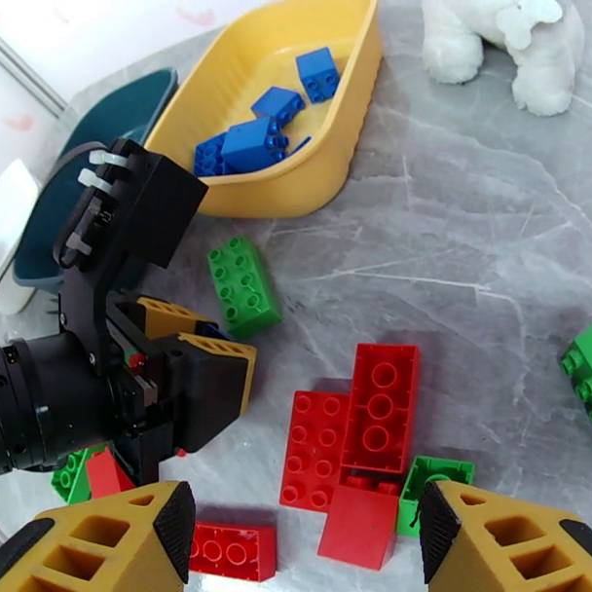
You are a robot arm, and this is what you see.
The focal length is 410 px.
<question>Is the blue brick at <317, 70> within a radius of 20 cm around the gripper fingertips? Return a boolean.</question>
<answer>False</answer>
<question>pointing at the yellow tray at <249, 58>: required horizontal and vertical move
Answer in a sentence.</question>
<answer>To center the yellow tray on the tool axis, the gripper moves 5.6 cm left and 13.6 cm up.</answer>
<question>What's the distance from my viewpoint to the yellow tray? Answer in a sentence.</question>
<answer>The camera sees the yellow tray at a depth of 37.0 cm.</answer>
